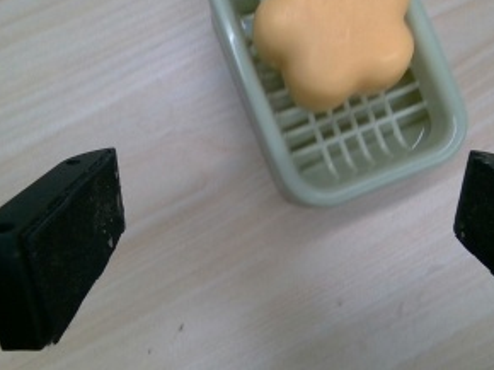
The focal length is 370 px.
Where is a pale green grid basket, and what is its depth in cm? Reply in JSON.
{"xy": [348, 150], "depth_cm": 17.5}
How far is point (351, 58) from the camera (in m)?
0.146
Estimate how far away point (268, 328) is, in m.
0.182
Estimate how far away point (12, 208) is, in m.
0.067
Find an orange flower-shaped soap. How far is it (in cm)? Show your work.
Position in the image: (333, 36)
Edges: (254, 36), (411, 36)
Apparent span = 411 - 254 = 157 px
True span ≈ 6.4 cm
Depth = focal length · true span / apparent span = 370 · 6.4 / 157 = 15.1 cm
